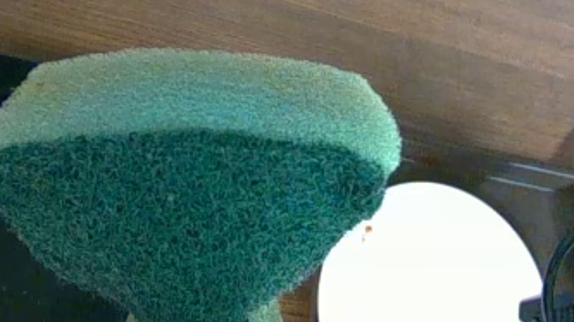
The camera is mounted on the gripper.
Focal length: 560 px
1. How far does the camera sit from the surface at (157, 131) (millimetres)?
62 millimeters
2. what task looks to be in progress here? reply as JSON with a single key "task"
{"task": "wiping or scrubbing a white plate"}
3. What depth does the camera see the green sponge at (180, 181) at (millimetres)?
65 millimeters
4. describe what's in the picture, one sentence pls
A green sponge with a darker scouring side fills the left of the view, next to a round white plate with a small brown spot on it, with a brown wood-grain surface along the top.
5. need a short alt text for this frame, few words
Green scouring sponge above a white plate
